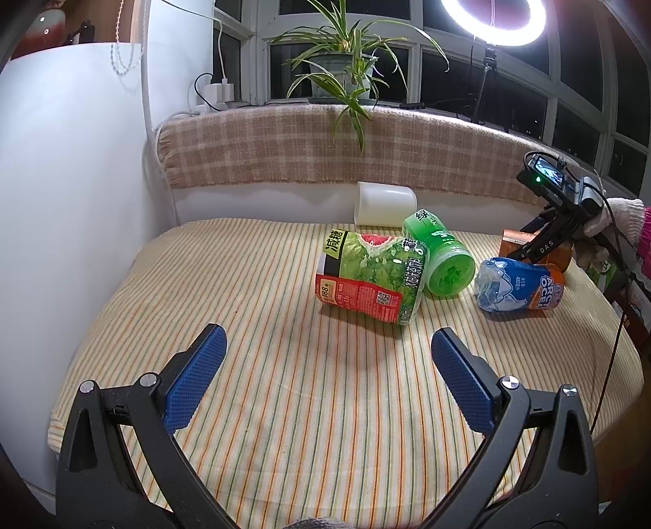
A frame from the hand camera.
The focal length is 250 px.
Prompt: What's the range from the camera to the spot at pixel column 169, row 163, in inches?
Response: 15.0 inches

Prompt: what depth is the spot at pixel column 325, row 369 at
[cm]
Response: 20.2 centimeters

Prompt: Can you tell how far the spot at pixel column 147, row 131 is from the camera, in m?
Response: 0.335 meters

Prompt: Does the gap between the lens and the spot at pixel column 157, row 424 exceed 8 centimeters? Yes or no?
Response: No

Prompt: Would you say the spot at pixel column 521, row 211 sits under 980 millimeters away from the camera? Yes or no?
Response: Yes

